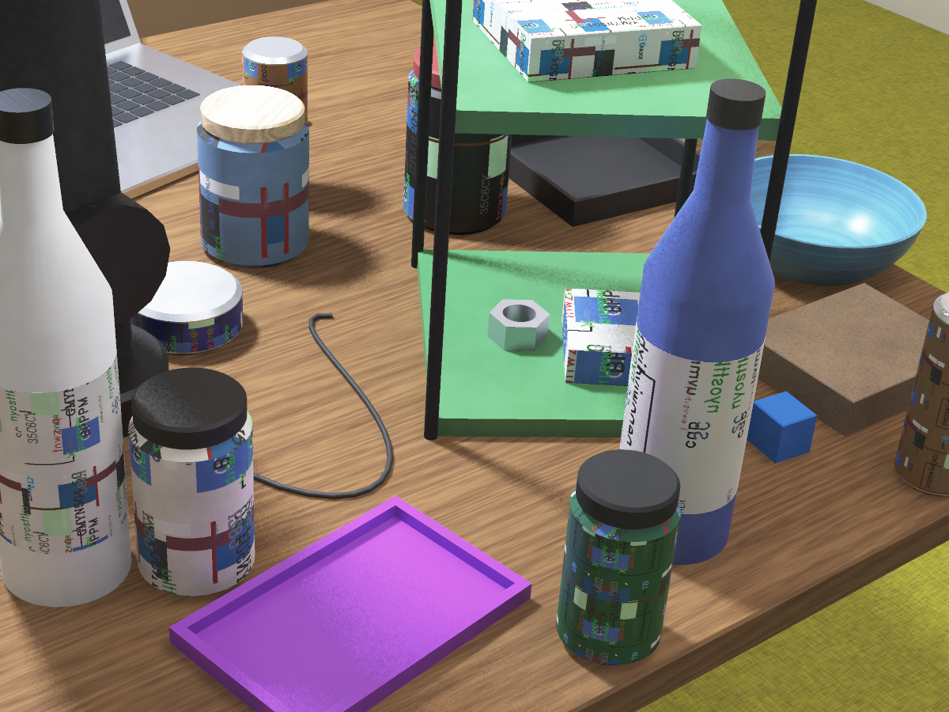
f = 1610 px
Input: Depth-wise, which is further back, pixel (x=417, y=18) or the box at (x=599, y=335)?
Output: pixel (x=417, y=18)
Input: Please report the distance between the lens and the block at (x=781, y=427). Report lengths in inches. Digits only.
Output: 42.6
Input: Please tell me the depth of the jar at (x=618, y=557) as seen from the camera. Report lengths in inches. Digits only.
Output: 34.4
